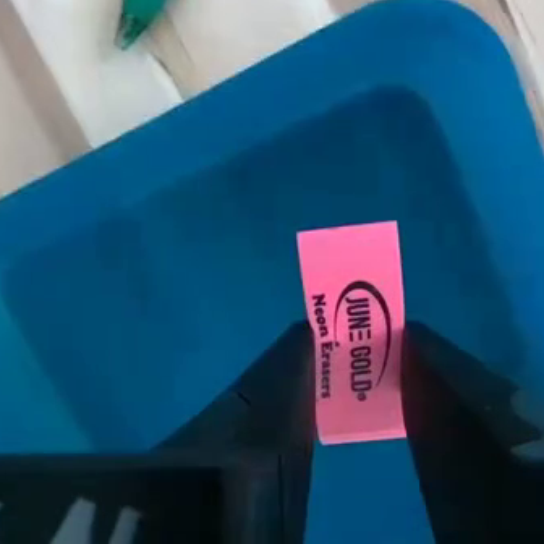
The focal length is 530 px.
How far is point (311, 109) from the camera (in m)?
0.154
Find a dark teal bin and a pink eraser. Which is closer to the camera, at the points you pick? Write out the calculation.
Dark teal bin: at (76, 285), depth ≈ 18.6 cm
Pink eraser: at (355, 334), depth ≈ 9.9 cm
Comparison: 9.9 < 18.6
Closer to the camera: pink eraser
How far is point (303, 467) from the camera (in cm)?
7.8
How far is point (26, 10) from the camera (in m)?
0.162
